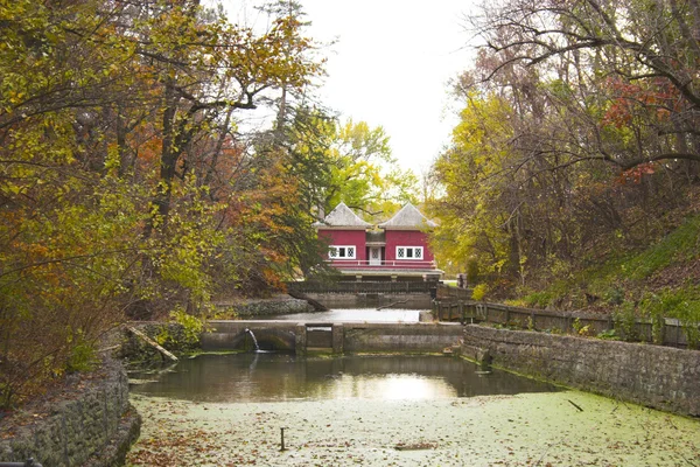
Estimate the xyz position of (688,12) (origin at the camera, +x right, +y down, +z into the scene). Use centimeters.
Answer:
(799, -521, 1786)

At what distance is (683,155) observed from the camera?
54.3ft

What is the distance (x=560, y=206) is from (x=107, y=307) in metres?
16.0

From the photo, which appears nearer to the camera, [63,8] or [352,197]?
[63,8]

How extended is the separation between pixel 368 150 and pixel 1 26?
59628 millimetres

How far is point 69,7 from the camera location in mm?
7527

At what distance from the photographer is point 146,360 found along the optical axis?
19906mm

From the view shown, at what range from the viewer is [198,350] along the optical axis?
75.9ft

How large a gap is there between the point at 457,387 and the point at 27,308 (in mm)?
11546

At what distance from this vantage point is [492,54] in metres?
26.1

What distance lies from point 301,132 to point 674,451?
23948 millimetres

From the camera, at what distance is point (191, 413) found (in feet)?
41.9

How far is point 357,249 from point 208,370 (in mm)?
39810

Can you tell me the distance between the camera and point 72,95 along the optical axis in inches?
291

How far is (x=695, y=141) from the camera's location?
20.4 meters

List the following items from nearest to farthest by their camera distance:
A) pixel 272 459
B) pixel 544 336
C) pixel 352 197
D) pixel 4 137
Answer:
pixel 4 137 → pixel 272 459 → pixel 544 336 → pixel 352 197

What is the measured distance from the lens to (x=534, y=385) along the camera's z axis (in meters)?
16.9

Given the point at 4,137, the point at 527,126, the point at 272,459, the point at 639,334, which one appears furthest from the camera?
the point at 527,126

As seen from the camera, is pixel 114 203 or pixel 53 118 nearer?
pixel 53 118

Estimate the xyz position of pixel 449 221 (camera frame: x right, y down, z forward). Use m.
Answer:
(4.22, -0.52, 32.03)

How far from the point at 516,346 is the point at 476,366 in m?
1.76

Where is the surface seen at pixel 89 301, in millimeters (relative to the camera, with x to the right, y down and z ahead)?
(-3344, 875, 9711)
